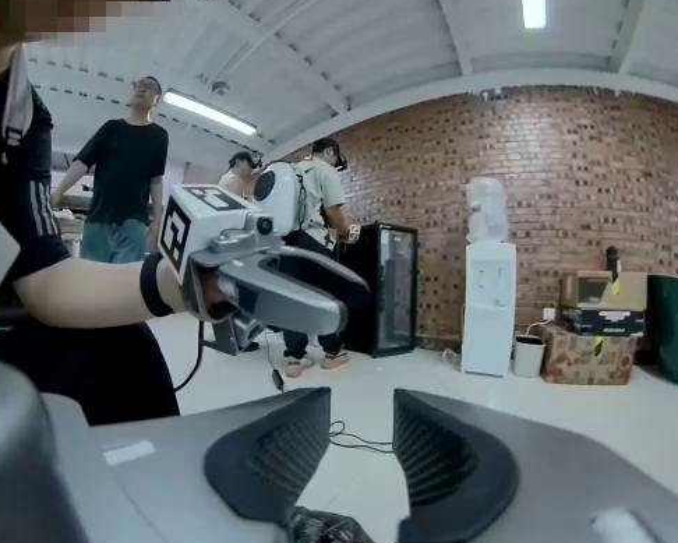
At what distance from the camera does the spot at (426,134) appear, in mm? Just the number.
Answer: 1743
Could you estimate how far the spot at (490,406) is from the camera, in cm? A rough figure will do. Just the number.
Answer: 72
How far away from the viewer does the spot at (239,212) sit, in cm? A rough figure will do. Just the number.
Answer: 18
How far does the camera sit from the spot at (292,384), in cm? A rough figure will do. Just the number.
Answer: 111
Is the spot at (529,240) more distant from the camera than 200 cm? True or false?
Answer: false
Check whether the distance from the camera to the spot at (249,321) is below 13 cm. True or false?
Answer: false
